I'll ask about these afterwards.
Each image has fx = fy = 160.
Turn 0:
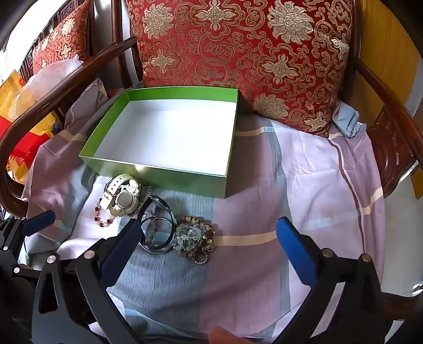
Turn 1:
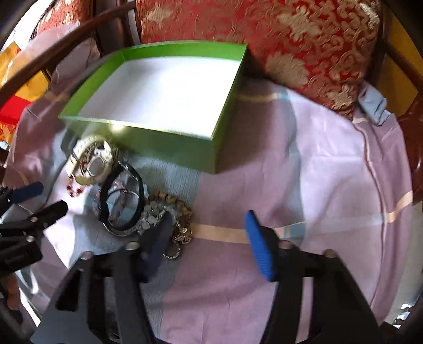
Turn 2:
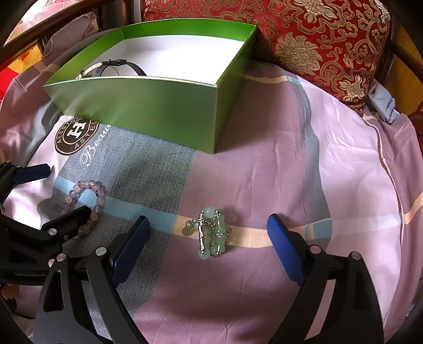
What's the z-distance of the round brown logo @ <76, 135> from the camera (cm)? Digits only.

15.8

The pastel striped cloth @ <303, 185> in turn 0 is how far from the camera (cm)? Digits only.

24.8

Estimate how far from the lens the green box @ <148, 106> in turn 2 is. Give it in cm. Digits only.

11.3

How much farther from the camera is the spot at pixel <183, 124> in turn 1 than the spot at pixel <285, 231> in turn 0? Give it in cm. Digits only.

13.3

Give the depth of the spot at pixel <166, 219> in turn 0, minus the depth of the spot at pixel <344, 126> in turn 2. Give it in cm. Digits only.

7.9

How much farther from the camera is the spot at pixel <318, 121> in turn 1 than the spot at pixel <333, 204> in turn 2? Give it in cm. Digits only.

10.3

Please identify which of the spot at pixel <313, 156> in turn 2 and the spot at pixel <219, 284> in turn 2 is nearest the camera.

spot at pixel <219, 284> in turn 2

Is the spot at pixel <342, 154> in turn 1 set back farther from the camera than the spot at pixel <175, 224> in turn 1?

yes

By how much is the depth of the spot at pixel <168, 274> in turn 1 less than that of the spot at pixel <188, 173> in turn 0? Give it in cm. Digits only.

6.1

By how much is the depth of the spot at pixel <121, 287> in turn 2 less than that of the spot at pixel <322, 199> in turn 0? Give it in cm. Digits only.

13.9

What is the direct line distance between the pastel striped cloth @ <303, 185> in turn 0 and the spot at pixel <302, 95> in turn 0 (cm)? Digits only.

16.5

